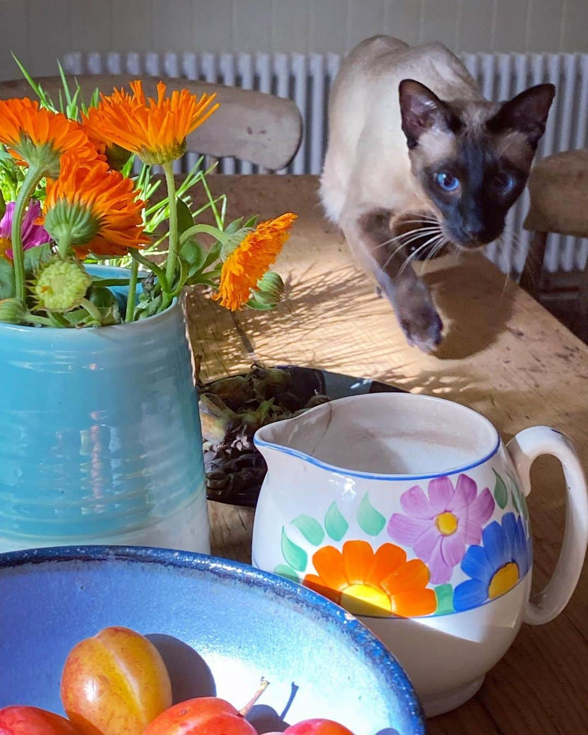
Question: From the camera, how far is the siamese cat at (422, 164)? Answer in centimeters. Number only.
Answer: 100.1

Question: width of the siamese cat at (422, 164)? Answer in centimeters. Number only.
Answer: 14.2

